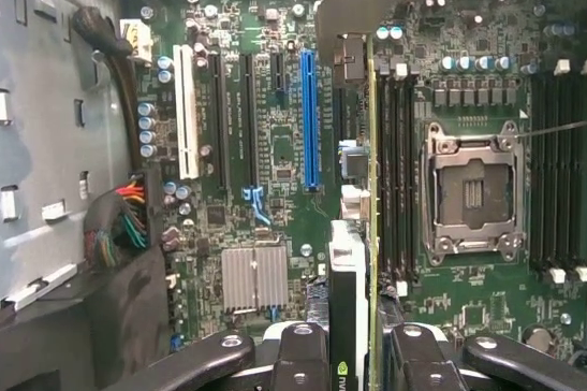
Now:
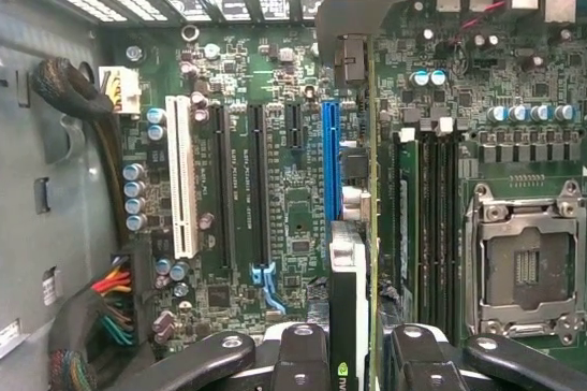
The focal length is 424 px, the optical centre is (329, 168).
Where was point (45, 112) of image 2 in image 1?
[80, 49]
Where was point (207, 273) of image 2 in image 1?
[206, 195]
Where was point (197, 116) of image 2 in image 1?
[199, 62]
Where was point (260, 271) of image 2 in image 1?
[249, 190]
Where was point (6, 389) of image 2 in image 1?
[58, 246]
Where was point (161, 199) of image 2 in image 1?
[169, 133]
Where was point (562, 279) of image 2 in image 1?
[503, 204]
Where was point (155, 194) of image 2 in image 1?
[163, 129]
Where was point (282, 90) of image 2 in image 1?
[268, 44]
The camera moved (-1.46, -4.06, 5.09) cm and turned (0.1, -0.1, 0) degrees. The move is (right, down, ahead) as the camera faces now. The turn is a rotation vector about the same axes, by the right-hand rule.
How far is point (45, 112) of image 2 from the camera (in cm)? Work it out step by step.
Same point in image 1: (80, 49)
Lens distortion: small
Without the rotation = (80, 49) rotated by (-0.1, 0.1, 0) degrees = (81, 50)
Disparity in y = 50 − 112 = -62 px
Pixels from centre = 50 − 168 = -118 px
Depth = (focal length × move down − pixels from centre × move ahead) ÷ disparity = (424 × (-4.06) − (-118) × 5.09) ÷ (-62) = (-1721.44 − (-600.62)) ÷ (-62) = -1120.82 ÷ (-62) = 18.1 cm
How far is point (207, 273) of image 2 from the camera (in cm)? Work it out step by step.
Same point in image 1: (206, 195)
Lens distortion: small
Without the rotation = (206, 195) rotated by (-0.1, 0.1, 0) degrees = (207, 196)
Disparity in y = 196 − 273 = -77 px
Pixels from centre = 196 − 168 = 28 px
Depth = (focal length × move down − pixels from centre × move ahead) ÷ disparity = (424 × (-4.06) − 28 × 5.09) ÷ (-77) = (-1721.44 − 142.52) ÷ (-77) = -1863.96 ÷ (-77) = 24.2 cm
